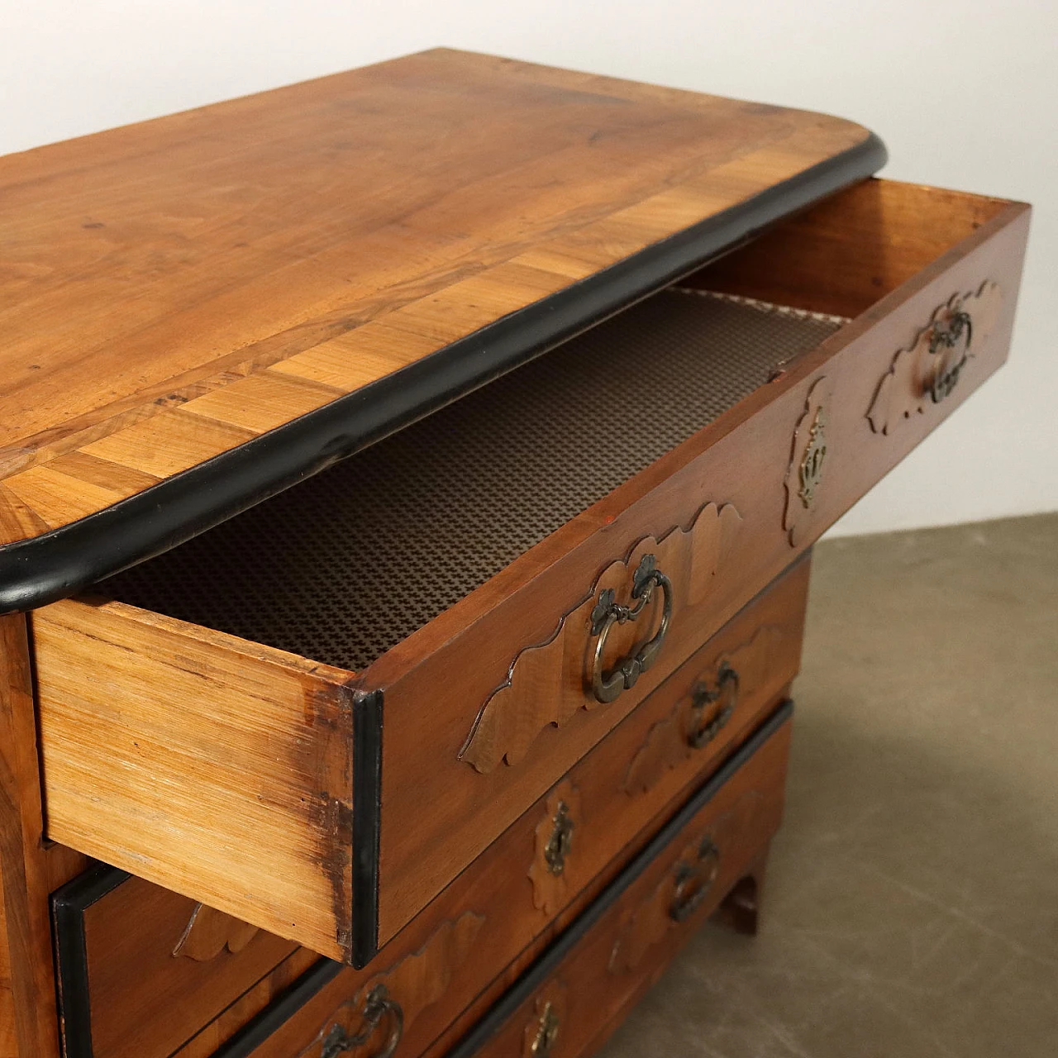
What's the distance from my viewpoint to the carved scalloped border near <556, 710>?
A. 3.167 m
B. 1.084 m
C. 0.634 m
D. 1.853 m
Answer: D.
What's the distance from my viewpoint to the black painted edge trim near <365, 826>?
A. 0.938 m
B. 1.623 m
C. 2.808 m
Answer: B.
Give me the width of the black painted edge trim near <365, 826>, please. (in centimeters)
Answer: 1.9 cm.
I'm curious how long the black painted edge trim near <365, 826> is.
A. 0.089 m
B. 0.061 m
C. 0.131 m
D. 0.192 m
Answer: D.
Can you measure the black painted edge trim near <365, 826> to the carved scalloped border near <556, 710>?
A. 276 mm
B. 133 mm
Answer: A.
